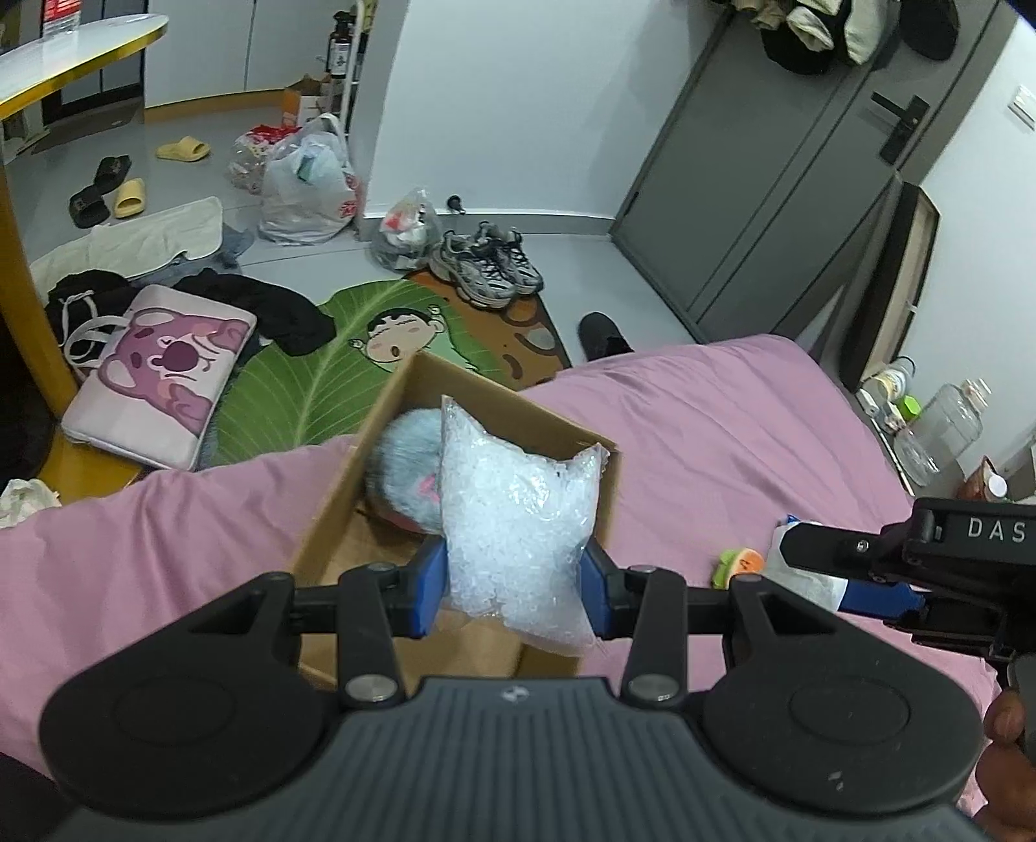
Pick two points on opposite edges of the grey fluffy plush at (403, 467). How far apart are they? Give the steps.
Physical size: about 6.7 cm
Endpoints: (403, 414), (403, 528)
Size in the image = 528 - 414 = 114 px
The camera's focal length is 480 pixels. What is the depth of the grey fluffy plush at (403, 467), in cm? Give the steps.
Depth = focal length * physical size / size in the image = 480 * 6.7 / 114 = 28.2 cm
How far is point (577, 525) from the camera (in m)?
0.14
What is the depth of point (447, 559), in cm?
13.3
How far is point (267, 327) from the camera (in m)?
0.90
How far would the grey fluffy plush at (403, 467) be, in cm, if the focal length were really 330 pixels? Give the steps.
Depth = focal length * physical size / size in the image = 330 * 6.7 / 114 = 19.4 cm
